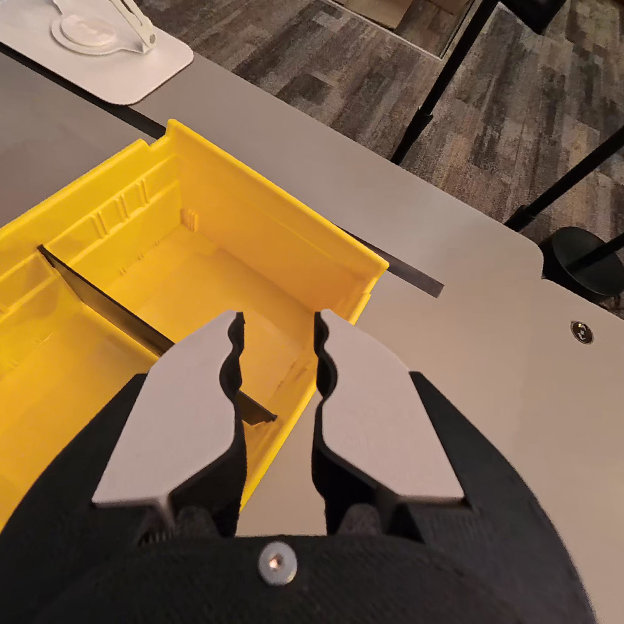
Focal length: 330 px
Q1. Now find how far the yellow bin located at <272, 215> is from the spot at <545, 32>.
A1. 152.7 inches

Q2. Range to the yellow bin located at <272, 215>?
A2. 11.2 inches

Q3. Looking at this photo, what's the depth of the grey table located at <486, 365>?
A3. 15.0 inches

